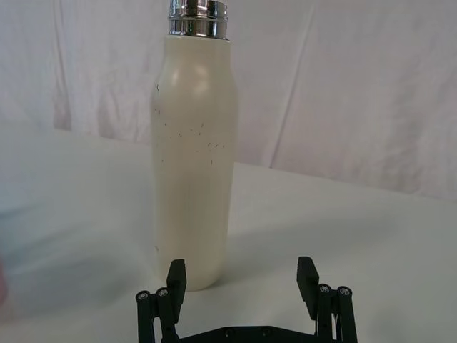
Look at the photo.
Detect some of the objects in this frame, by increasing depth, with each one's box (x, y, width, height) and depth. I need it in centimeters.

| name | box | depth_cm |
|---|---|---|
| cream metal bottle | [151, 0, 86, 290] | 18.3 |
| white curtain | [0, 0, 457, 200] | 49.3 |

